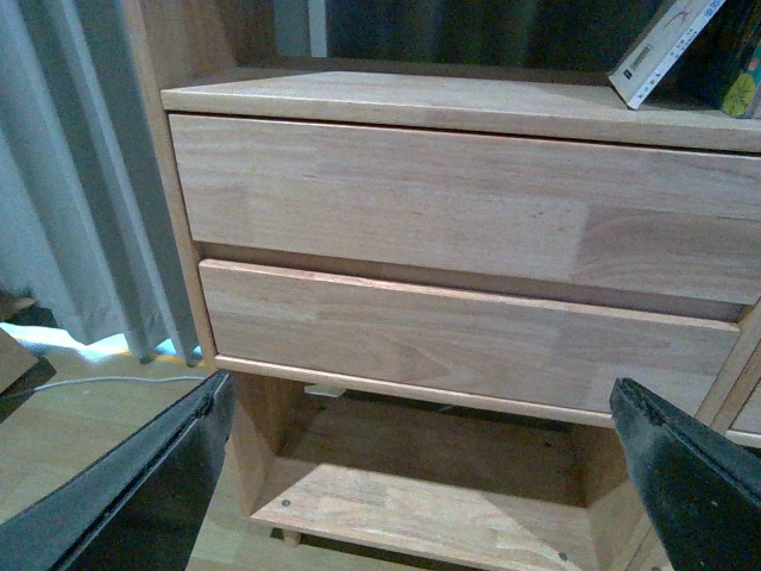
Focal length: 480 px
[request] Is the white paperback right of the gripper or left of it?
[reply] Right
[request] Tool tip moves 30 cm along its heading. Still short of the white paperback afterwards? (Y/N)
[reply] Y
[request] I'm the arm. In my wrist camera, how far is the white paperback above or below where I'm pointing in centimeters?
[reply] 6.9 cm up
